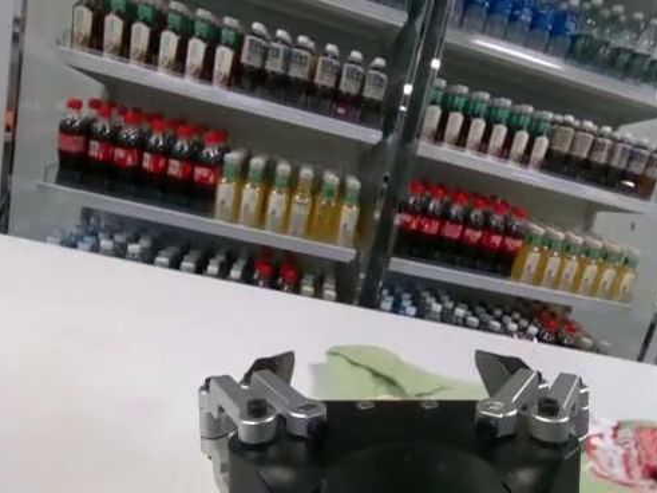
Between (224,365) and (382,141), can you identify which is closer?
(224,365)

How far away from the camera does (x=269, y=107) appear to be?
1.236m

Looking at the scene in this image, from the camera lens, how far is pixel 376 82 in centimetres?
128.5

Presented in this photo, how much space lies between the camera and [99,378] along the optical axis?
350 millimetres

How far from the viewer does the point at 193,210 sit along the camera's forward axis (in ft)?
4.212

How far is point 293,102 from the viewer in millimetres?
1302

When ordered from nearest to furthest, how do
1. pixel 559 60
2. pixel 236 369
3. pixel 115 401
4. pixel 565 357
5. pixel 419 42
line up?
pixel 115 401 → pixel 236 369 → pixel 565 357 → pixel 419 42 → pixel 559 60

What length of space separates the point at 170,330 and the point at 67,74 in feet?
4.643

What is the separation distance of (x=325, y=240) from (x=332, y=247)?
0.047 metres

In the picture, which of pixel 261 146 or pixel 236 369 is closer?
pixel 236 369

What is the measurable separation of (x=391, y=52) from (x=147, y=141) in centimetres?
78.2

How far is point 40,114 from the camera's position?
121.6 centimetres

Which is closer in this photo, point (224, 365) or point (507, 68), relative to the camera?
point (224, 365)

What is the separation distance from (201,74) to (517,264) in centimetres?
112.5

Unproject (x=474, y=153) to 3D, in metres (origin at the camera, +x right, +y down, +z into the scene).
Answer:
(0.458, -0.291, 1.345)

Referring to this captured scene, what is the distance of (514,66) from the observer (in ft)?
4.403

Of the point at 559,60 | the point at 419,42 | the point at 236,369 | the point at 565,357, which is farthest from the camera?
the point at 559,60

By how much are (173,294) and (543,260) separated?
1.233 m

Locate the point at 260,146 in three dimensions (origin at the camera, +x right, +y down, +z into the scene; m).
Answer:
(-0.233, -0.345, 1.551)

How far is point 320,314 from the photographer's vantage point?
1.876 feet

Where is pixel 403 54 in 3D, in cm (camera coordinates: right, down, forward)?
(21.4, -54.4, 123.3)

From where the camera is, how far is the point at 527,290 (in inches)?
53.78

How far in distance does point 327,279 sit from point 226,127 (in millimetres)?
612
